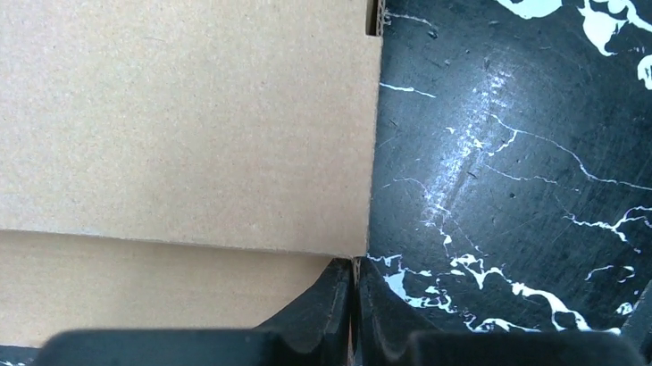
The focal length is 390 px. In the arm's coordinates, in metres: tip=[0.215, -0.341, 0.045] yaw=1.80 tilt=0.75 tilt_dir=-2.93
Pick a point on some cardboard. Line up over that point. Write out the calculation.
Cardboard: pixel (180, 111)
Going straight down, the gripper lands at: (353, 249)
Error right in the picture ≈ -0.048 m
Error up in the picture ≈ 0.052 m
Picture right, in the arm's axes = (cos(yaw), sin(yaw)) = (cos(1.80), sin(1.80)) = (-0.227, 0.974)
Picture up, in the arm's axes = (-sin(yaw), cos(yaw)) = (-0.974, -0.227)
Move = error right * picture right + error up * picture up = -0.048 * (-0.227, 0.974) + 0.052 * (-0.974, -0.227) = (-0.040, -0.059) m
Goal = tip + move = (0.215, -0.341) + (-0.040, -0.059) = (0.175, -0.400) m
Length of the move = sqrt((-0.040)^2 + (-0.059)^2) = 0.071 m
Lined up to begin with (within 0.02 m)? 0.071 >= 0.02, so no
